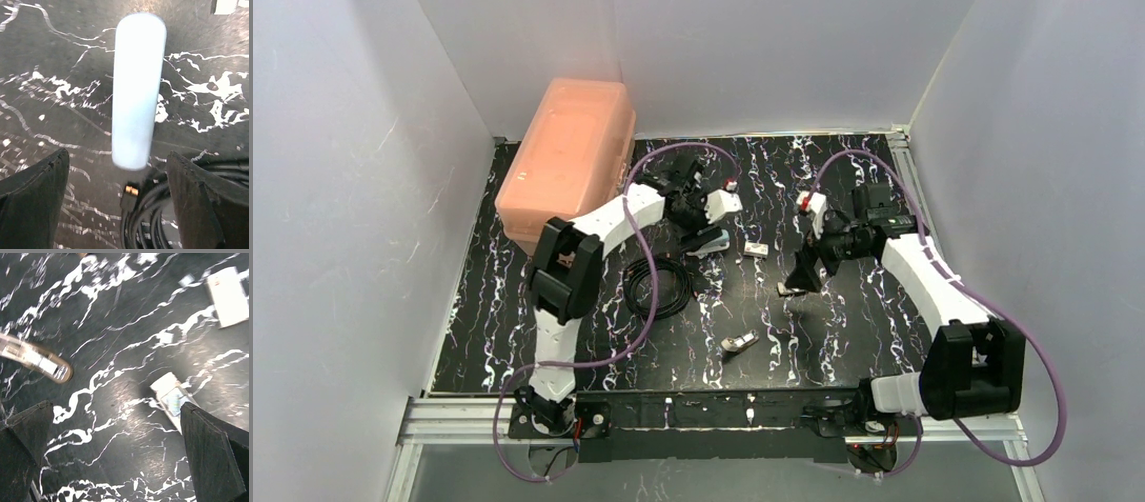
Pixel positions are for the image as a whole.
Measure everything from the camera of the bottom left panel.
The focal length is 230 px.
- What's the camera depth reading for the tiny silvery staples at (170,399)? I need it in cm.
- ~25.3 centimetres
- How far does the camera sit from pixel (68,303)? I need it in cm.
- ~29.6 centimetres
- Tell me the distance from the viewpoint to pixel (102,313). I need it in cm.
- ~28.4 centimetres
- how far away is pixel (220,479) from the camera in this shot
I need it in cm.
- ~8.6 centimetres
